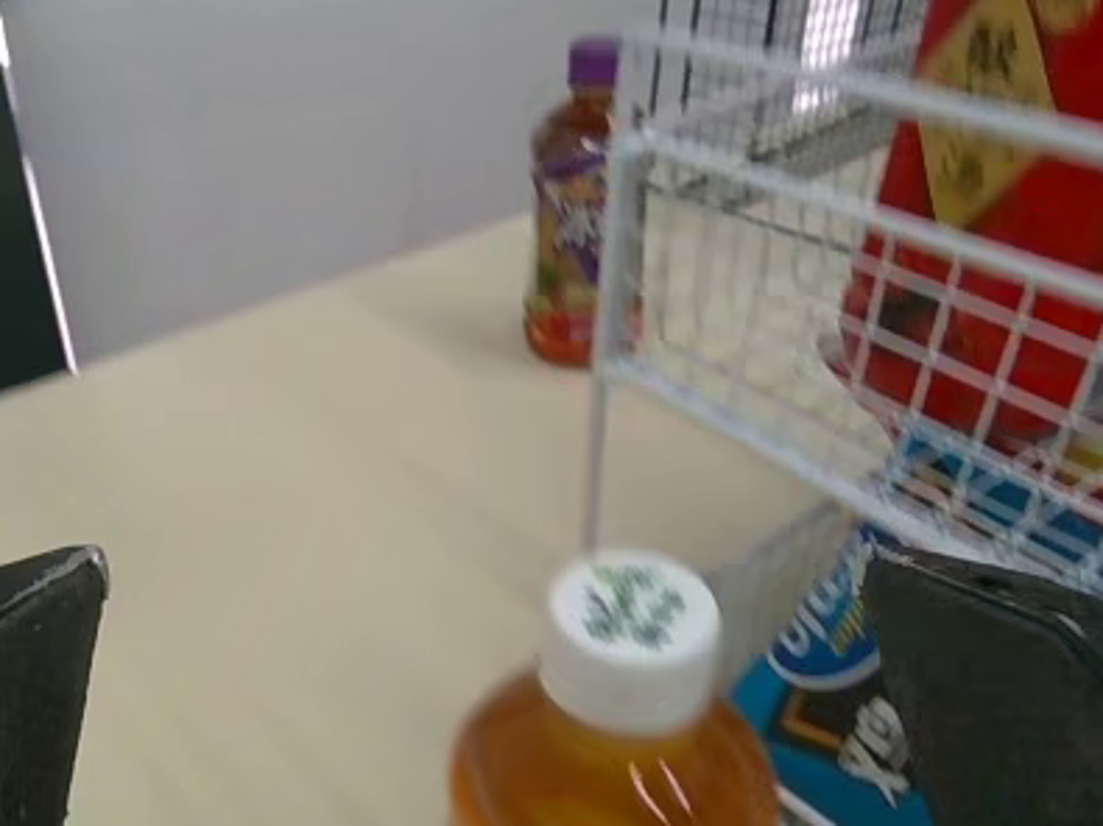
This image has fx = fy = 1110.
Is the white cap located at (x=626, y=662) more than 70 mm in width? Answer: no
